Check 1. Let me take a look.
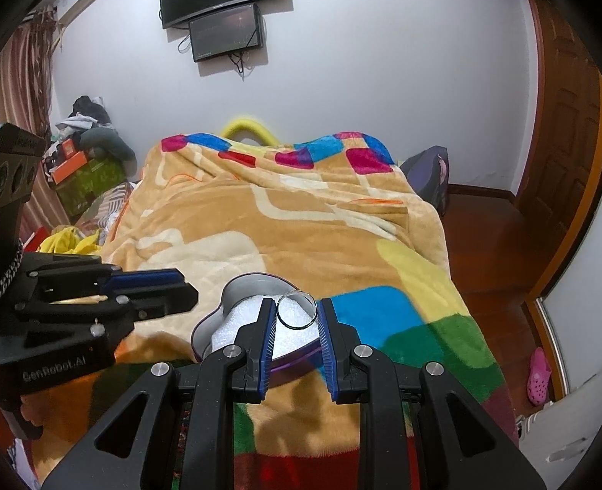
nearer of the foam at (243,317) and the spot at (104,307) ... the spot at (104,307)
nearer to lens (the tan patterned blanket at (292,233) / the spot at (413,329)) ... the spot at (413,329)
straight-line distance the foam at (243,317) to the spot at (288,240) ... 0.124 m
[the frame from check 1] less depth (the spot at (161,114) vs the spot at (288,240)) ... the spot at (288,240)
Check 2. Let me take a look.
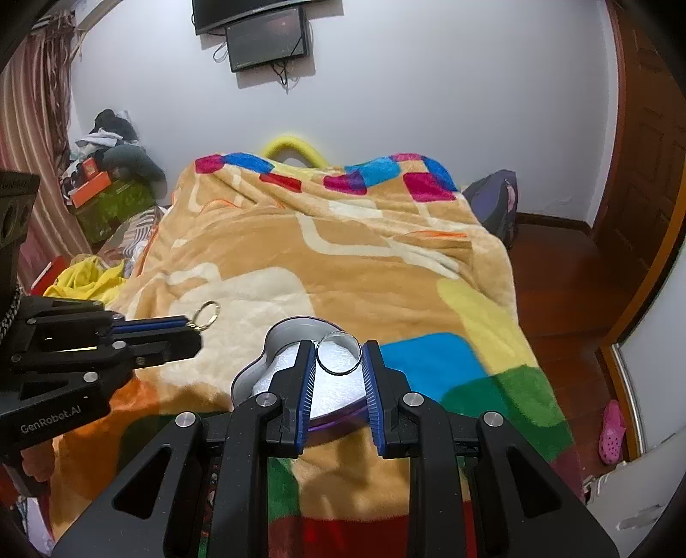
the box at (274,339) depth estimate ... 0.202 m
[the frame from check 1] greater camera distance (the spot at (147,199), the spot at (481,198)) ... the spot at (481,198)
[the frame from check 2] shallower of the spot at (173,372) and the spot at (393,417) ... the spot at (393,417)
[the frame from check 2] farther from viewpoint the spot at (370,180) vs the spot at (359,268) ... the spot at (370,180)
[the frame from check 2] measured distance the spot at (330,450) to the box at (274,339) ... 0.095 m
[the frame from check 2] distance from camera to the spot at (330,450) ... 0.150 m
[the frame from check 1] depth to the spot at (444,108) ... 1.076 m
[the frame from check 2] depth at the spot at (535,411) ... 0.149 m
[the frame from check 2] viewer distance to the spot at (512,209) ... 1.053 m
